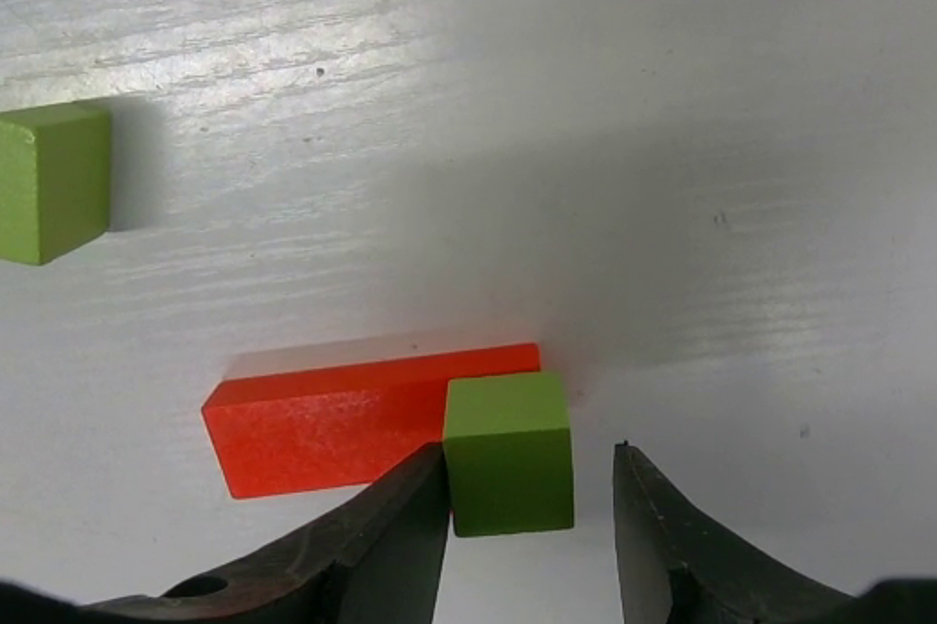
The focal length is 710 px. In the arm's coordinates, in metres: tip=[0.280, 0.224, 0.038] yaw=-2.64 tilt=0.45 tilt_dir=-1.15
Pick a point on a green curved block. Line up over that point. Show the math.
Green curved block: pixel (35, 160)
Going straight down, the gripper lands at: (529, 462)
Offset right in the image ≈ -0.083 m
Offset up in the image ≈ 0.063 m
Image right, in the arm's axes = (cos(yaw), sin(yaw)) = (cos(-2.64), sin(-2.64)) = (-0.877, -0.481)
Image up, in the arm's axes = (-sin(yaw), cos(yaw)) = (0.481, -0.877)
Move = offset right × image right + offset up × image up = -0.083 × (-0.877, -0.481) + 0.063 × (0.481, -0.877) = (0.103, -0.015) m
Goal = tip + move = (0.280, 0.224) + (0.103, -0.015) = (0.383, 0.209) m
Length of the move = √(0.103² + (-0.015)²) = 0.104 m
Lined up before the move (within 0.02 m)? 0.104 ≥ 0.02, so no
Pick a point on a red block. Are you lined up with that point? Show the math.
Red block: pixel (312, 430)
Going straight down, the gripper lands at: (529, 462)
Offset right in the image ≈ -0.048 m
Offset up in the image ≈ 0.001 m
Image right, in the arm's axes = (cos(yaw), sin(yaw)) = (cos(-2.64), sin(-2.64)) = (-0.877, -0.481)
Image up, in the arm's axes = (-sin(yaw), cos(yaw)) = (0.481, -0.877)
Move = offset right × image right + offset up × image up = -0.048 × (-0.877, -0.481) + 0.001 × (0.481, -0.877) = (0.043, 0.022) m
Goal = tip + move = (0.280, 0.224) + (0.043, 0.022) = (0.323, 0.246) m
Length of the move = √(0.043² + 0.022²) = 0.048 m
Lined up (within 0.02 m)? 0.048 ≥ 0.02, so no
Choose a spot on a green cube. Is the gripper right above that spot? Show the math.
Green cube: pixel (508, 421)
Going straight down, the gripper lands at: (529, 462)
Offset right in the image ≈ -0.003 m
Offset up in the image ≈ 0.013 m
Image right, in the arm's axes = (cos(yaw), sin(yaw)) = (cos(-2.64), sin(-2.64)) = (-0.877, -0.481)
Image up, in the arm's axes = (-sin(yaw), cos(yaw)) = (0.481, -0.877)
Move = offset right × image right + offset up × image up = -0.003 × (-0.877, -0.481) + 0.013 × (0.481, -0.877) = (0.009, -0.010) m
Goal = tip + move = (0.280, 0.224) + (0.009, -0.010) = (0.289, 0.214) m
Length of the move = √(0.009² + (-0.010)²) = 0.013 m
Lined up (within 0.02 m)? 0.013 < 0.02, so yes
